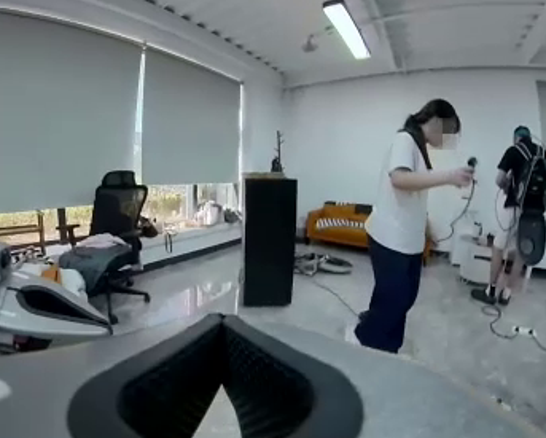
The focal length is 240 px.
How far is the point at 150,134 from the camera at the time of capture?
2.331 metres

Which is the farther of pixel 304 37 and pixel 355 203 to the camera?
pixel 355 203

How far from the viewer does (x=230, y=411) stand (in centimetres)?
96.9

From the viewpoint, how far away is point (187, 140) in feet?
9.073

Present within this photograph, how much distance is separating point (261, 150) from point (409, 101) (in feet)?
7.867

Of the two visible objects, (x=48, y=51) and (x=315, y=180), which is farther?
(x=315, y=180)

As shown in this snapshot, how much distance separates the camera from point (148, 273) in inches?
91.59

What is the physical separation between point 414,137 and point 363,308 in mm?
1447

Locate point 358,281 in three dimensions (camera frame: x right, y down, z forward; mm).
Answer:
(909, 650, 2528)

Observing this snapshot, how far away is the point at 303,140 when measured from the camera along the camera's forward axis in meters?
4.148

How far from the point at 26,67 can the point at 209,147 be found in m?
2.301

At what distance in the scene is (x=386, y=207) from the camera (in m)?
1.178

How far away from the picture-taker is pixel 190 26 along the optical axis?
2174 mm

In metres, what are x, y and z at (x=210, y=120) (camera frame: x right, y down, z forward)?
(-0.817, -1.351, 3.044)

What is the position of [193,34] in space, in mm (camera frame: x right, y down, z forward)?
(-842, -2149, 2237)

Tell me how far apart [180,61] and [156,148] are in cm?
119.0

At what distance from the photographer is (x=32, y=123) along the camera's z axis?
52.10 inches

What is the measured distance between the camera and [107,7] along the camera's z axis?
1.405 m

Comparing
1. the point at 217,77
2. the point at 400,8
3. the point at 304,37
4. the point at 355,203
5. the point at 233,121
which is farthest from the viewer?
the point at 355,203

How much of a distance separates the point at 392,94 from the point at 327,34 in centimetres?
142.8

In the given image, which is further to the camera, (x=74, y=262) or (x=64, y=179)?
(x=64, y=179)

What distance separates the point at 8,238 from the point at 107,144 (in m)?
1.292

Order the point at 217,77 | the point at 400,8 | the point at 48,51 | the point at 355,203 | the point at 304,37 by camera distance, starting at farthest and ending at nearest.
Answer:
the point at 355,203 → the point at 217,77 → the point at 304,37 → the point at 400,8 → the point at 48,51
